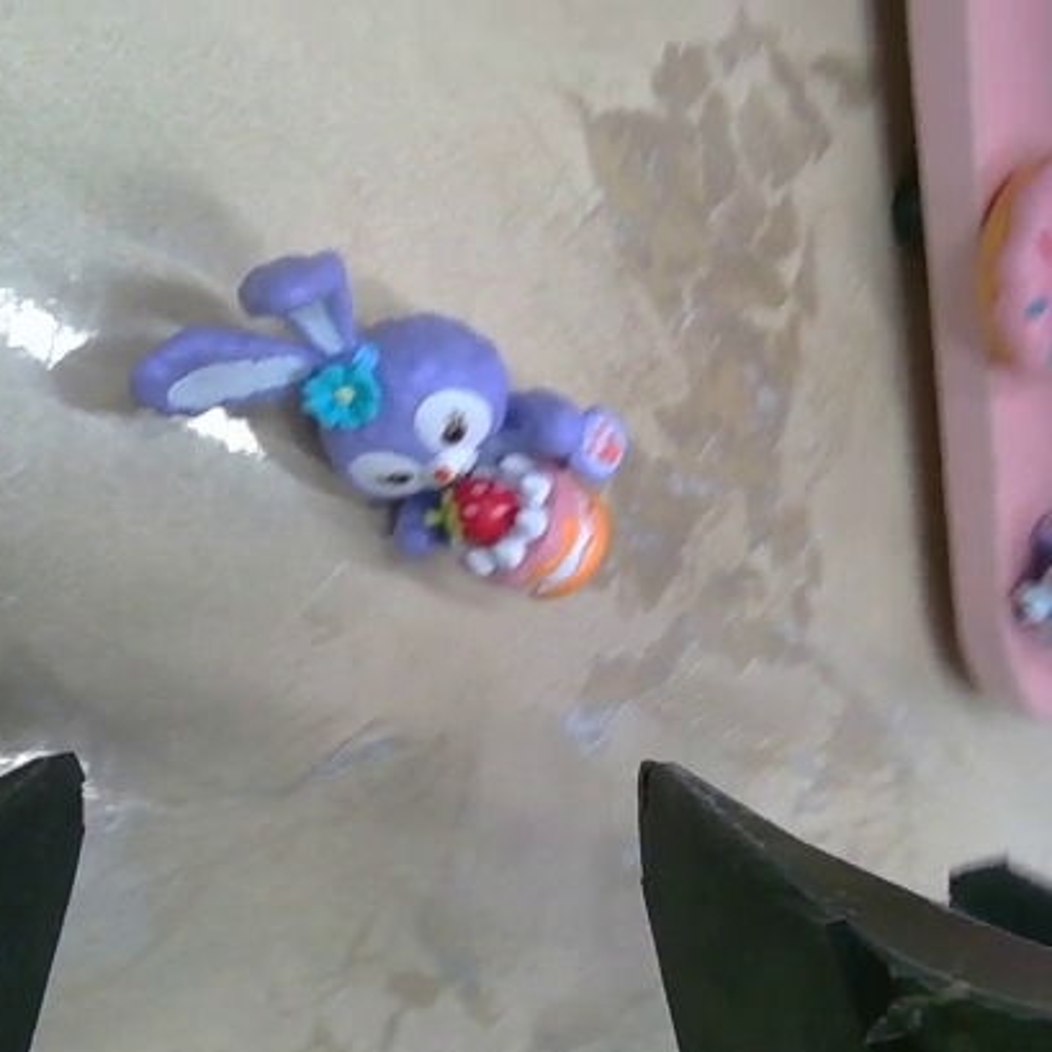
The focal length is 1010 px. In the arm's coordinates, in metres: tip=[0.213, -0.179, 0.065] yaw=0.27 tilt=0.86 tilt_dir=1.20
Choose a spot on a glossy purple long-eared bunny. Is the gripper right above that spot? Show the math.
Glossy purple long-eared bunny: pixel (412, 405)
Spot straight below the gripper: (197, 706)
Offset right in the picture ≈ 0.027 m
Offset up in the picture ≈ 0.057 m
Picture right, in the arm's axes = (cos(yaw), sin(yaw)) = (cos(0.27), sin(0.27)) = (0.964, 0.267)
Picture up, in the arm's axes = (-sin(yaw), cos(yaw)) = (-0.267, 0.964)
Move = offset right × picture right + offset up × picture up = 0.027 × (0.964, 0.267) + 0.057 × (-0.267, 0.964) = (0.011, 0.062) m
Goal = tip + move = (0.213, -0.179) + (0.011, 0.062) = (0.224, -0.117) m
Length of the move = √(0.011² + 0.062²) = 0.063 m
Lined up (within 0.02 m)? 0.063 ≥ 0.02, so no
